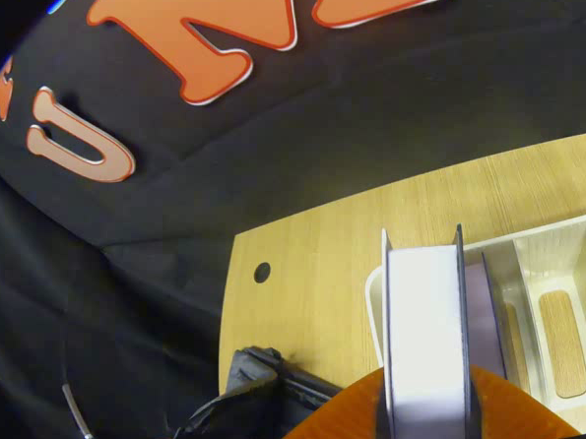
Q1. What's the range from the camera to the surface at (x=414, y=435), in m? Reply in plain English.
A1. The scene depth at the surface at (x=414, y=435) is 0.087 meters.

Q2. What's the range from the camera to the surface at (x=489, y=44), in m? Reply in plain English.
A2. The scene depth at the surface at (x=489, y=44) is 0.280 meters.

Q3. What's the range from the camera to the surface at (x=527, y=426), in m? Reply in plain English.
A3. The scene depth at the surface at (x=527, y=426) is 0.056 meters.

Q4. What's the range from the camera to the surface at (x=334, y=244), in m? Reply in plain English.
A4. The scene depth at the surface at (x=334, y=244) is 0.640 meters.

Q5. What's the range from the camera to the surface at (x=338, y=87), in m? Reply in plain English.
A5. The scene depth at the surface at (x=338, y=87) is 0.398 meters.

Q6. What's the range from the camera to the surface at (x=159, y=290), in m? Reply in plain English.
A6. The scene depth at the surface at (x=159, y=290) is 1.043 meters.

